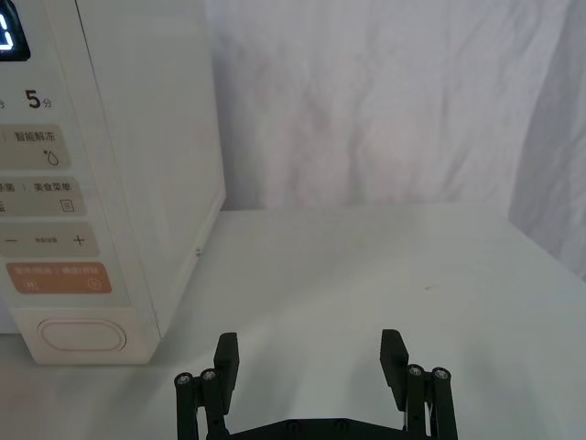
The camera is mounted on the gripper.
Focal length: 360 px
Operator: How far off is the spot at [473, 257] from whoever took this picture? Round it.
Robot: 39 centimetres
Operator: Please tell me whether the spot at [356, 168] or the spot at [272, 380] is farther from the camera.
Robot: the spot at [356, 168]
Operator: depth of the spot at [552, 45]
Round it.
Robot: 48 centimetres
